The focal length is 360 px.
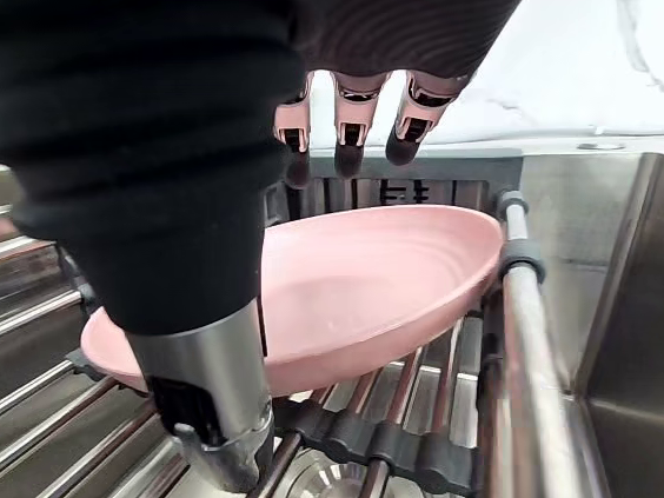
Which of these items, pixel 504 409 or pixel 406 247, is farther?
pixel 406 247

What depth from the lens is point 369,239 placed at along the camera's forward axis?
9.74 inches

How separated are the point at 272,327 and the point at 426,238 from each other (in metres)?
0.105

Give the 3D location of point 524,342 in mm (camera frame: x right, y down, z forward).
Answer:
(39, 19, 74)

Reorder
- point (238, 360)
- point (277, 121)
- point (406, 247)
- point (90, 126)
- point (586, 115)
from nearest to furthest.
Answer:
point (90, 126)
point (238, 360)
point (277, 121)
point (406, 247)
point (586, 115)

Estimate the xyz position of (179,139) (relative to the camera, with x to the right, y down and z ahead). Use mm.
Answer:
(-19, -14, 44)

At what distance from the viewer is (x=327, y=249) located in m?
0.255

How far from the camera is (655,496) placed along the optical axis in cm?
18.4

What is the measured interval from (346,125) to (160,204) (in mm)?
148

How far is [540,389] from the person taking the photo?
66 millimetres

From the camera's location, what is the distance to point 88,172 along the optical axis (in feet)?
0.144

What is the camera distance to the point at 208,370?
61 millimetres

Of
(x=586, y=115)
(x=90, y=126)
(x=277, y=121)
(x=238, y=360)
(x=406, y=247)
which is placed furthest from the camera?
(x=586, y=115)

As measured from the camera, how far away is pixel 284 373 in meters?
0.085

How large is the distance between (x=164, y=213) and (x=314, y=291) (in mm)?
181

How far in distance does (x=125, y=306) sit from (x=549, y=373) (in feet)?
0.243

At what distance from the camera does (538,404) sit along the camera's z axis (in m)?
0.063

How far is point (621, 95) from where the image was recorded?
0.369 m

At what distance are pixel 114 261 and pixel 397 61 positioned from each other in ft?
0.222

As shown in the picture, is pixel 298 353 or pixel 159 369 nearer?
pixel 159 369

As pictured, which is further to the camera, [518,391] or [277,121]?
[277,121]

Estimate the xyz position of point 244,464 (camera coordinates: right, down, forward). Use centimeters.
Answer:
(-2.0, 4.9, 7.7)

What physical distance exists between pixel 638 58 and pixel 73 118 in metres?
0.474
